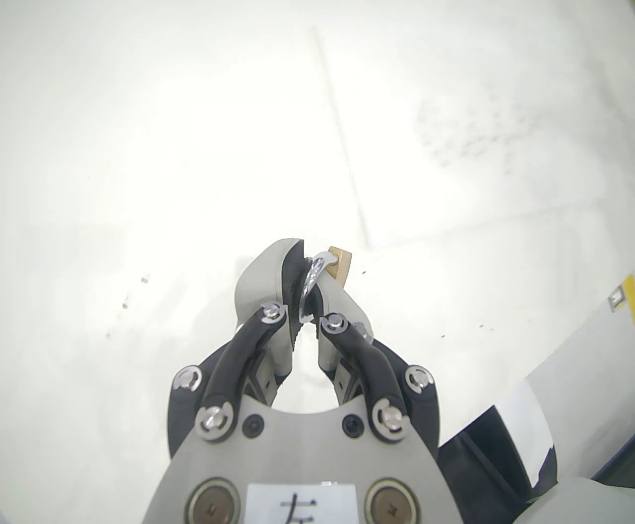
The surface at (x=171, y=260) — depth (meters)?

0.176 m

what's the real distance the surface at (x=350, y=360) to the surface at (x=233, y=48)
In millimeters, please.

239 mm

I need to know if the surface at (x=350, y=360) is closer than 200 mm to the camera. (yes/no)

yes

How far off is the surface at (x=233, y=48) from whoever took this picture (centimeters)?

18.0 cm

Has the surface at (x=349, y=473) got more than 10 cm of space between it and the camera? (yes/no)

no

